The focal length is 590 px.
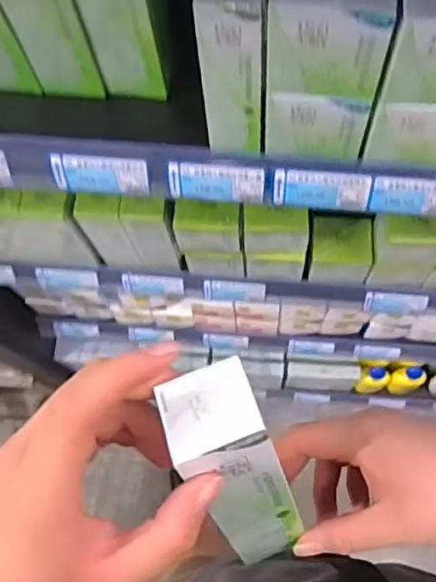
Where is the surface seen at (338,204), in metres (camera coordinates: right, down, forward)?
(0.105, -0.075, 0.513)

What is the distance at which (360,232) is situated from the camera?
0.707 metres

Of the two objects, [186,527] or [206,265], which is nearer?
[186,527]

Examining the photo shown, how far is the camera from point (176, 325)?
1.043 meters

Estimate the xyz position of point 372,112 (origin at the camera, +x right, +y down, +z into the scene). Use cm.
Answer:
(11.4, -13.1, 43.4)

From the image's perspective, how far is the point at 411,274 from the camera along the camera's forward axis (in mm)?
734

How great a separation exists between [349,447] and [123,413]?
0.470ft

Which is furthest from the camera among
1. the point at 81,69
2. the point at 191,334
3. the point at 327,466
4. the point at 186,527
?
the point at 191,334

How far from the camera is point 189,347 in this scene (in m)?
1.179

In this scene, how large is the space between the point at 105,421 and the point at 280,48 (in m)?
0.253

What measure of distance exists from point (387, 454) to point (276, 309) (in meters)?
0.619

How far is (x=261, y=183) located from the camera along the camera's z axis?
50.8 cm

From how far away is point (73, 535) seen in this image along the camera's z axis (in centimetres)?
23.4

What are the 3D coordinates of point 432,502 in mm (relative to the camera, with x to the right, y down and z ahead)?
(117, 116, 316)

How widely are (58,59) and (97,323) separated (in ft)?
2.174

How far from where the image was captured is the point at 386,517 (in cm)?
32.3

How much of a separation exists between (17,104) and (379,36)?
0.338 m

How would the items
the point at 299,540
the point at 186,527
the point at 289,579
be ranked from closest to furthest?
the point at 186,527 → the point at 299,540 → the point at 289,579

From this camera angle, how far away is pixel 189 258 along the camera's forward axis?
2.427 ft

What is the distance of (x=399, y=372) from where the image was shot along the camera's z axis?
1219 millimetres

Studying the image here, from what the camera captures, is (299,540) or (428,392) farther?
(428,392)

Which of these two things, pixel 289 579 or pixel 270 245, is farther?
pixel 270 245

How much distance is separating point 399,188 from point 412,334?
56.5cm
